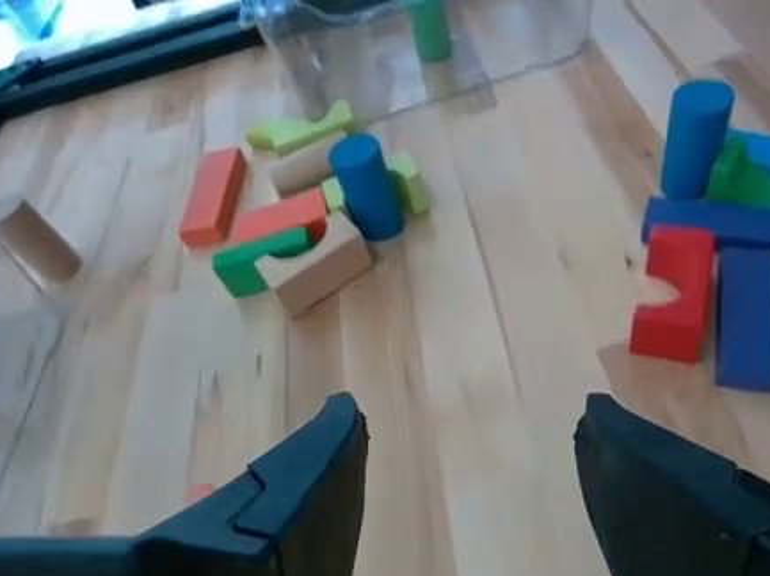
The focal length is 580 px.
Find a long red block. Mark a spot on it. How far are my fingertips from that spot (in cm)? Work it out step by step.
Where the fingertips would meet: pixel (469, 426), depth: about 11.0 cm
Long red block: pixel (669, 326), depth: about 25.8 cm
Forward = object depth - fingertip depth = 25.8 - 11.0 = 14.8 cm
Right of the fingertips: about 10.4 cm
Down from the fingertips: about -1.9 cm
Total distance = sqrt(forward^2 + right^2 + down^2) = sqrt(14.8^2 + 10.4^2 + (-1.9)^2) = 18.2 cm
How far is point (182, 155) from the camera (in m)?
0.484
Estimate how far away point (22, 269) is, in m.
0.436
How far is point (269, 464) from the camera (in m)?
0.075
